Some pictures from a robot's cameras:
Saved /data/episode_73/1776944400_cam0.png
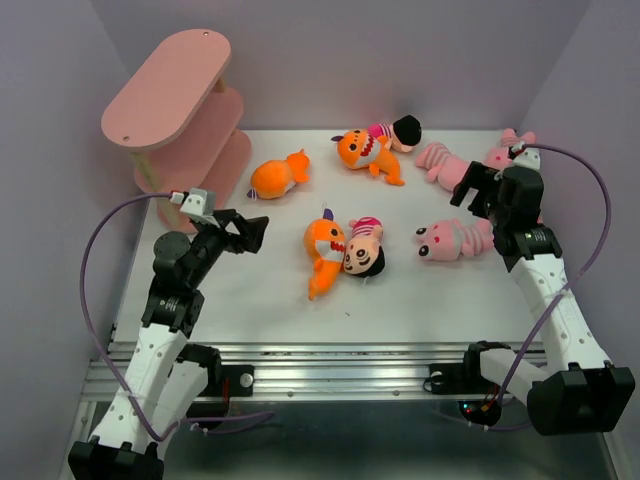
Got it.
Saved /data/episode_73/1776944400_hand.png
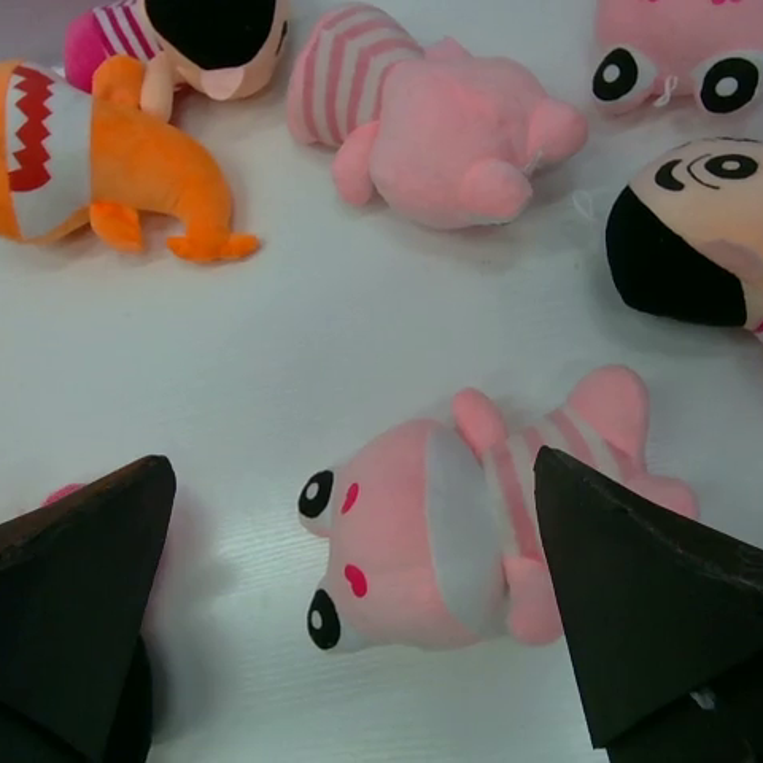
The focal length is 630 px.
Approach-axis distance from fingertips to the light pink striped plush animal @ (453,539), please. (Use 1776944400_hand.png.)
49 millimeters
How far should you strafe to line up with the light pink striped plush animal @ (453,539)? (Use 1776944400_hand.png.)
right 42 millimeters
